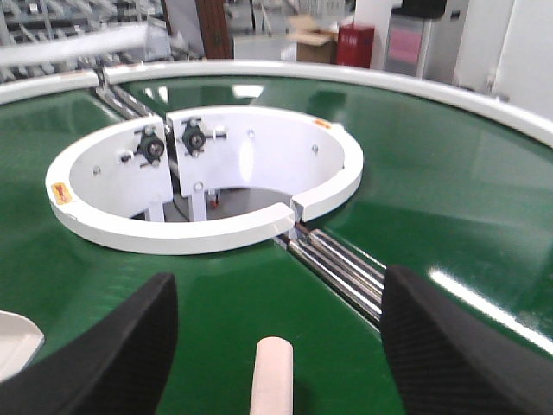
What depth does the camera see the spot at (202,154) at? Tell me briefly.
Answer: That's 1.160 m.
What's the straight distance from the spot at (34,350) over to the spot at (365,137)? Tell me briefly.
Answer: Roughly 0.857 m.
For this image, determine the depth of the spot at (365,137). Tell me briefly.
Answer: Looks like 1.107 m.
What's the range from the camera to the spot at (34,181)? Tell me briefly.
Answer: Its depth is about 0.864 m.
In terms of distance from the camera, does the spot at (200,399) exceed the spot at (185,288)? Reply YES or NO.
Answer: NO
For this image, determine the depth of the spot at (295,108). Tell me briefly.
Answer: About 1.300 m from the camera.
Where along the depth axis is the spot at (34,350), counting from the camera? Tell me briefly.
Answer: 0.506 m.
